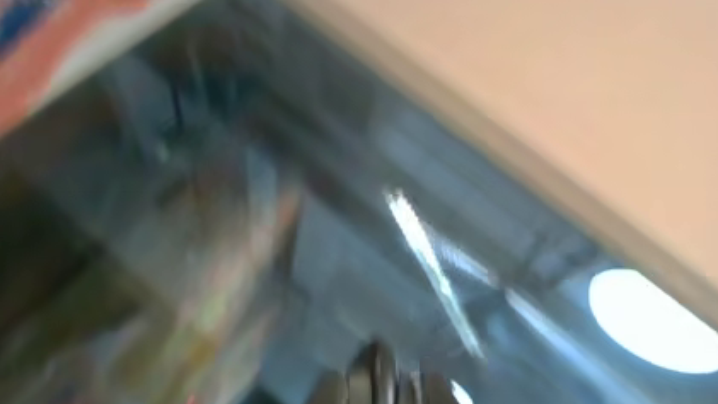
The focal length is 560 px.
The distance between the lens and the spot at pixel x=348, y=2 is 0.97 metres.
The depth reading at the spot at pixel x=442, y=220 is 2.09 metres.
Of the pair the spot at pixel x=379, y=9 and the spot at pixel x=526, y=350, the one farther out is the spot at pixel x=526, y=350.
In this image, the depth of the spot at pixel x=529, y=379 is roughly 2.27 metres.
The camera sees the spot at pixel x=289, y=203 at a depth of 2.08 metres.
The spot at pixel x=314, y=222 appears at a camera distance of 2.20 metres.
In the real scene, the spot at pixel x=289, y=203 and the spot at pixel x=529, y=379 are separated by 1.23 metres, point to point.
